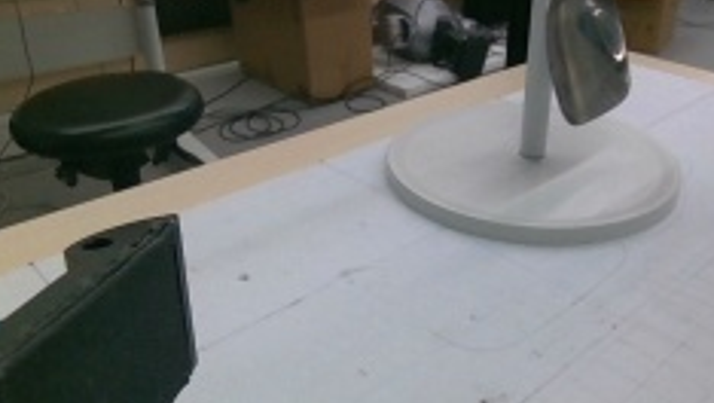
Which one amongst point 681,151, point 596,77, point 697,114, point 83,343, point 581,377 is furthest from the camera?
point 697,114

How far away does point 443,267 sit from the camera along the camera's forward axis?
373 millimetres

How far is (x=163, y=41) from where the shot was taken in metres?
2.611

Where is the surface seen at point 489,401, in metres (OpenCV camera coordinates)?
(0.058, 0.087, 0.282)

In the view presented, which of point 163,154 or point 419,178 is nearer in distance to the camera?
point 419,178

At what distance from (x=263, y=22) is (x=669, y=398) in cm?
229.7

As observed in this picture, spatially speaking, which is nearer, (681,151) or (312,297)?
(312,297)

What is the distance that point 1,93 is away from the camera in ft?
7.464

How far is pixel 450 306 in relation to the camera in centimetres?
34.2

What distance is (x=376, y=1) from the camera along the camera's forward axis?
9.144 feet

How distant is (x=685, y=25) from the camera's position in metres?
3.232

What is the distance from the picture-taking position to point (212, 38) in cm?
271.3

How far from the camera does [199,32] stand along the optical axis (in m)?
2.681

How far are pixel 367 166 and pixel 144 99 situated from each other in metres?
0.823

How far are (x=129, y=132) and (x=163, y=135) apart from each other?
0.177 ft

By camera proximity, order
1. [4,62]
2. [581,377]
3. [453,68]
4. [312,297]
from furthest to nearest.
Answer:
[453,68] > [4,62] > [312,297] > [581,377]

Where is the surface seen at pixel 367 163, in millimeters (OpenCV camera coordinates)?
(9, -28, 493)

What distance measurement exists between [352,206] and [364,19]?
6.612 ft

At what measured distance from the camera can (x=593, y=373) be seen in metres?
0.292

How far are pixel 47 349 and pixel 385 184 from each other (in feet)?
1.317

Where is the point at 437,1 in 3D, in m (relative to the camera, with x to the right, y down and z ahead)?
(0.327, -0.797, 2.625)

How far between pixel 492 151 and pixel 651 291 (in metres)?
0.172

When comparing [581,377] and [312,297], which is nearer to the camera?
[581,377]
